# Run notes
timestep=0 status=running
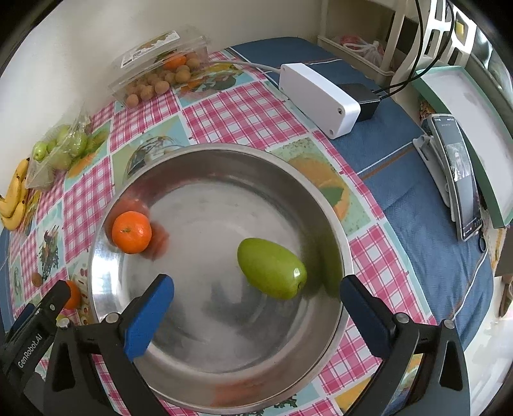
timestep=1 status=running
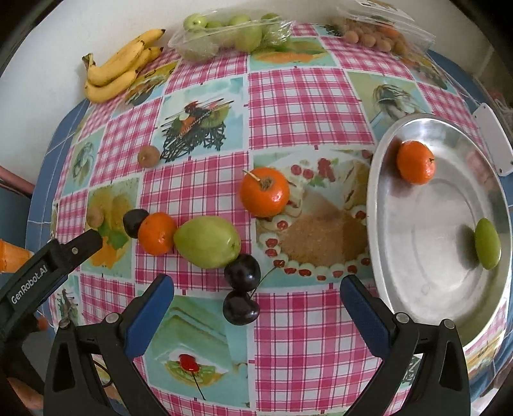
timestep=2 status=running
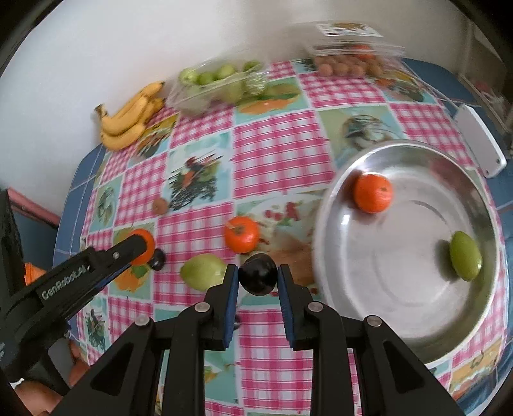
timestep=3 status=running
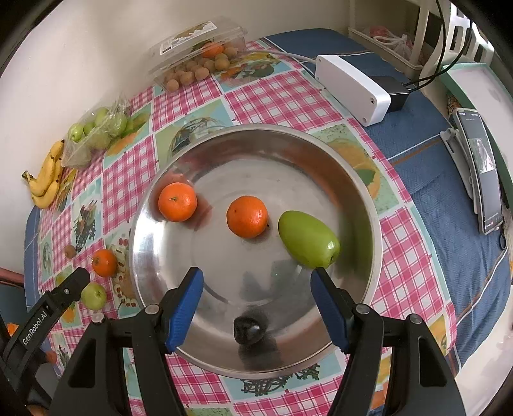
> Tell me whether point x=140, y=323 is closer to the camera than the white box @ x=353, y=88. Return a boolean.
true
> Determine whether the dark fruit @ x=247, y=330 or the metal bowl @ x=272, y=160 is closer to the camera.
The dark fruit is nearer.
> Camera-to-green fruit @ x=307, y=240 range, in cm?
Its depth is about 14.1 centimetres.
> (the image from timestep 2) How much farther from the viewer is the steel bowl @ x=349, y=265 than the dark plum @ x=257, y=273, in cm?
Around 5.4 centimetres deeper.
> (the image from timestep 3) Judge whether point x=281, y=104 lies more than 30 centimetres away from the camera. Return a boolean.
false
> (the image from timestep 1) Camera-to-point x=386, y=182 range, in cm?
Close to 13.7 centimetres.
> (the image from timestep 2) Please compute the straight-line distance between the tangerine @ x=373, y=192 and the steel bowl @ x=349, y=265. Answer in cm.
7.1 centimetres or so.
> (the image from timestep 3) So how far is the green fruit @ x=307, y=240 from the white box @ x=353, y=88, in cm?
About 18.6 centimetres apart.
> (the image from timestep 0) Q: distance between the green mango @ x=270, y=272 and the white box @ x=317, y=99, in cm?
Around 18.5 centimetres, point to point.
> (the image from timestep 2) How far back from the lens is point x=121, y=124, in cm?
About 32.8 centimetres from the camera.
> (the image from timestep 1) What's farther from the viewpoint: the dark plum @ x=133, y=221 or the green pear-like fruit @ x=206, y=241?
The dark plum is further.
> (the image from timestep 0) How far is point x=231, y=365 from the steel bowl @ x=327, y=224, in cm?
14.2 centimetres or so.
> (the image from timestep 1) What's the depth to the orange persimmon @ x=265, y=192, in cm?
About 13.0 centimetres from the camera.
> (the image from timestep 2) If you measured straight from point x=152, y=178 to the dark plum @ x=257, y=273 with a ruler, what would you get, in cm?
About 27.2 centimetres apart.
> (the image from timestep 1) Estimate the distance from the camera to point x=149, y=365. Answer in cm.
14.2 centimetres.
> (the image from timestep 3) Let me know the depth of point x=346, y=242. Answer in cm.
I'd say 15.6 centimetres.
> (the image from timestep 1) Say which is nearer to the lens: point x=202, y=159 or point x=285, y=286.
Point x=285, y=286 is nearer the lens.
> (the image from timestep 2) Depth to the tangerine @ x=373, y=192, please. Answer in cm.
About 15.2 centimetres.
